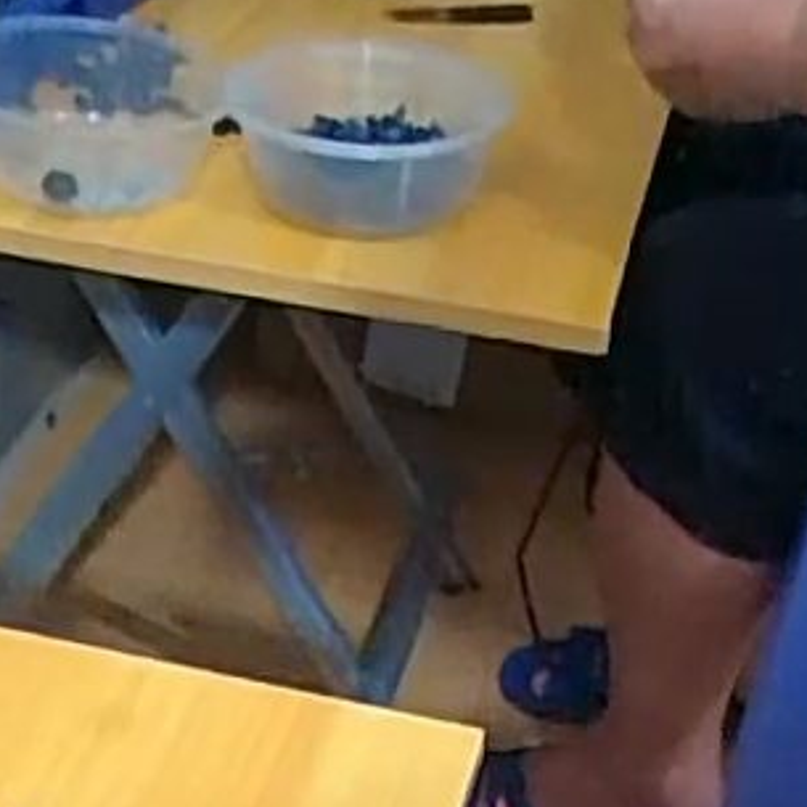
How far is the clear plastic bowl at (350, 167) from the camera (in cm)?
78.3
